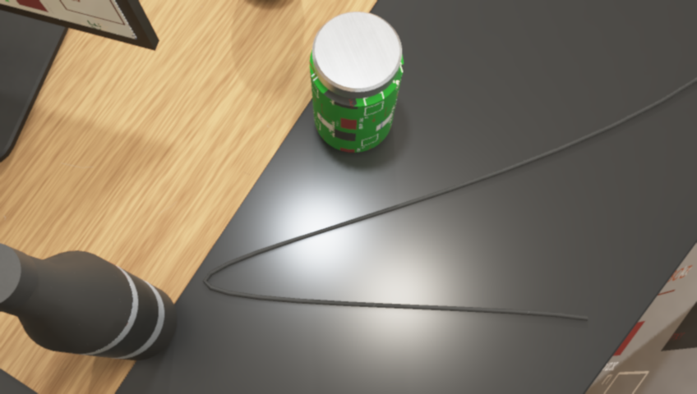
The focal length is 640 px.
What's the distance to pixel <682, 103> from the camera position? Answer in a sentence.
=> The camera is 57.4 centimeters from pixel <682, 103>.
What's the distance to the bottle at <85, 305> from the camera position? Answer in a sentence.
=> The camera is 35.2 centimeters from the bottle at <85, 305>.
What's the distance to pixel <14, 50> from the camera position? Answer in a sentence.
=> The camera is 56.5 centimeters from pixel <14, 50>.
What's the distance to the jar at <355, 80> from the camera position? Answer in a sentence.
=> The camera is 44.2 centimeters from the jar at <355, 80>.
